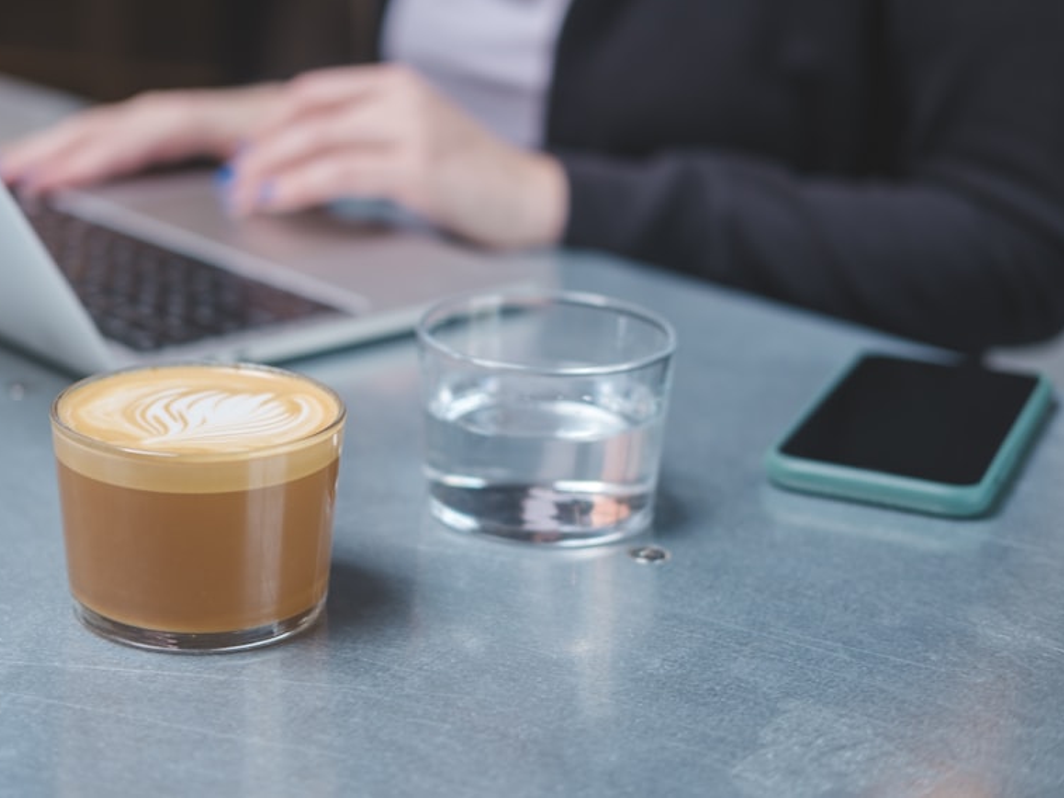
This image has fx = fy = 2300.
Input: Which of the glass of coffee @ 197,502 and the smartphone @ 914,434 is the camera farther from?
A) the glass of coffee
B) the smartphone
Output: B
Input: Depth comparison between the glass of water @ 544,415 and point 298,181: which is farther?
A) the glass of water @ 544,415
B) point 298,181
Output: B
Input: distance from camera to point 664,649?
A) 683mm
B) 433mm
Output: A
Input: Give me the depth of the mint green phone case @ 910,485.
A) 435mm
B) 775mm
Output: B
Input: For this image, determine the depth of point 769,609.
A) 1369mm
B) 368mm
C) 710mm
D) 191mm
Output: C
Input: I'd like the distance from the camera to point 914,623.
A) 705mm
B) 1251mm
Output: A
